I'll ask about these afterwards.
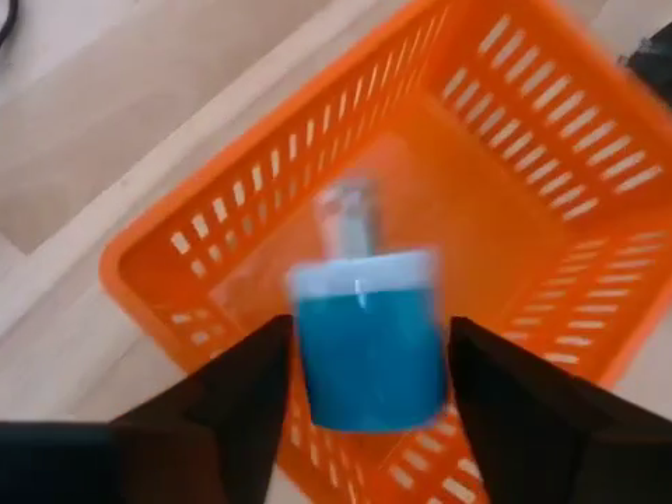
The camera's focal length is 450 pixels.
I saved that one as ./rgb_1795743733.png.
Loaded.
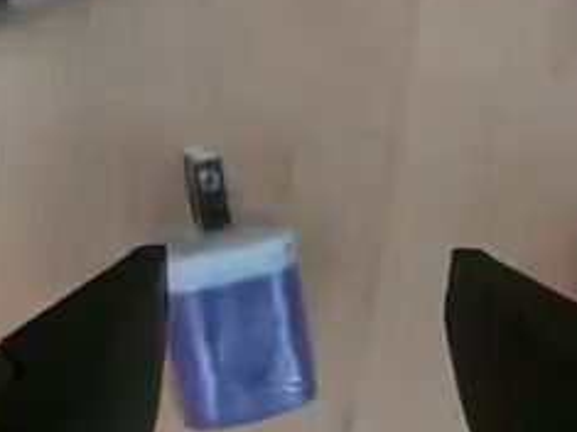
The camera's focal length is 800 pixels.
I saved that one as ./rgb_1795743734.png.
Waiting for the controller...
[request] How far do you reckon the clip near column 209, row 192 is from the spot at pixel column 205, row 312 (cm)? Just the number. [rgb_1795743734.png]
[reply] 3.1
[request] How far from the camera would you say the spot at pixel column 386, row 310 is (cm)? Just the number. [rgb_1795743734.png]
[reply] 18.7
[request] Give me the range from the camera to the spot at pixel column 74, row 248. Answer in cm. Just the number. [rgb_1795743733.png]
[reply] 15.3
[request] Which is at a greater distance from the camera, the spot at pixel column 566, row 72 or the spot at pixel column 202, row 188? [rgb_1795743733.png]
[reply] spot at pixel column 566, row 72
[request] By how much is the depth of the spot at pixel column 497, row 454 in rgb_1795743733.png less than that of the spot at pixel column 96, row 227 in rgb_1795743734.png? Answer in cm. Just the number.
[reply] 9.1
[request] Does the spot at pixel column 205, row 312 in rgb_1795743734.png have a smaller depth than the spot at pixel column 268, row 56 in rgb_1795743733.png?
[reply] Yes
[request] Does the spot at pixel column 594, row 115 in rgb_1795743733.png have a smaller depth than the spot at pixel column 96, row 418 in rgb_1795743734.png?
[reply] No
